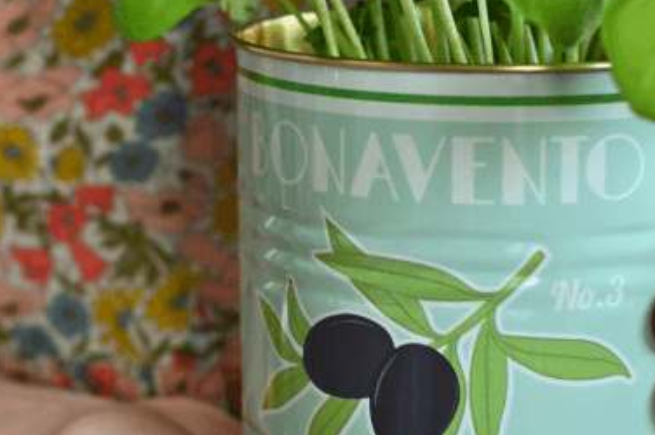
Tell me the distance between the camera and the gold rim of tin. About 0.233 meters.
